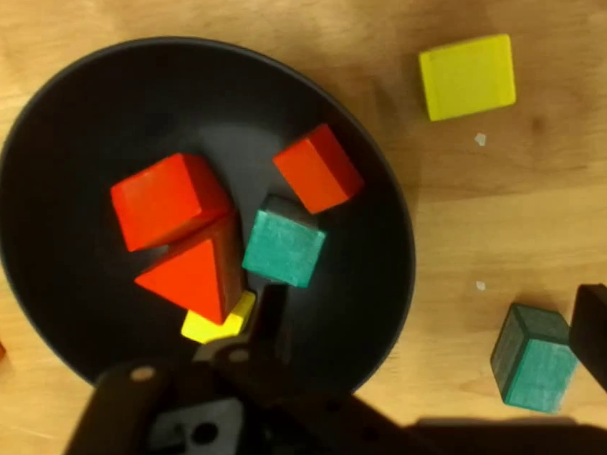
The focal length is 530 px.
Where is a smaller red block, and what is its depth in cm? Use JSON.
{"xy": [320, 170], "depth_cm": 22.6}
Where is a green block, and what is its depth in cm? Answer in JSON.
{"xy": [284, 248], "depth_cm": 24.7}
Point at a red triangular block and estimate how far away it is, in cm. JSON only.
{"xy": [189, 278], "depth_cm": 24.3}
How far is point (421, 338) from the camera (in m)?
0.296
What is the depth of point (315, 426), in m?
0.085
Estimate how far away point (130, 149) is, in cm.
25.1
